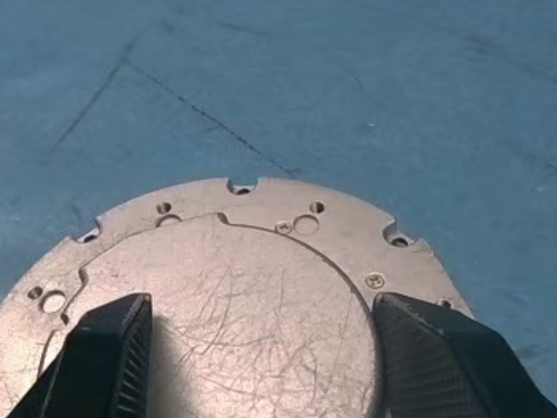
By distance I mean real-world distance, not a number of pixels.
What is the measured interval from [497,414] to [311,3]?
8.13 inches

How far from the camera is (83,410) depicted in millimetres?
68

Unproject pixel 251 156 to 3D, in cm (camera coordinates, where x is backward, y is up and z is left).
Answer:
(-19.4, 1.6, 0.9)

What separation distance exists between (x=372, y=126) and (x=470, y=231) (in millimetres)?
48

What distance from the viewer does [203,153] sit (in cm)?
19.5

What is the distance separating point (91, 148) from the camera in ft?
0.652

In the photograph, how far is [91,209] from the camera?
0.594 ft

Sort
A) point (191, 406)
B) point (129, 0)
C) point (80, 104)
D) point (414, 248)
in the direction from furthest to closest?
point (129, 0) > point (80, 104) > point (414, 248) > point (191, 406)

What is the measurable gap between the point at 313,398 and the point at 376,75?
145 mm

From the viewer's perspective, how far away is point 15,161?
19.6 cm

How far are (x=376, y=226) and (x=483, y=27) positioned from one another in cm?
13.8

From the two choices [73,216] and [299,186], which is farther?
[73,216]

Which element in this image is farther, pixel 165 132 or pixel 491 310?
pixel 165 132

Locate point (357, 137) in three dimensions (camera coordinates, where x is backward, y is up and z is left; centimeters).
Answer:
(-19.9, 2.2, -2.4)

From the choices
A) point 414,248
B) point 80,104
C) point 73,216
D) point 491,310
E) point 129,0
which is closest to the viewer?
point 414,248

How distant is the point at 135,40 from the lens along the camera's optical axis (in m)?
0.238

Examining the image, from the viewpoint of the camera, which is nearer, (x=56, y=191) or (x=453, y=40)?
(x=56, y=191)

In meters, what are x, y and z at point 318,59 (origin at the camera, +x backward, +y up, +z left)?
(-0.226, 0.052, -0.013)

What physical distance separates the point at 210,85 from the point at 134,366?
0.146 meters

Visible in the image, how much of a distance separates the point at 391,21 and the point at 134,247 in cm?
15.7

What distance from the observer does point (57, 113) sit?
212 millimetres

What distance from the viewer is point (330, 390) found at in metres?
0.098

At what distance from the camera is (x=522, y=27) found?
23.5cm
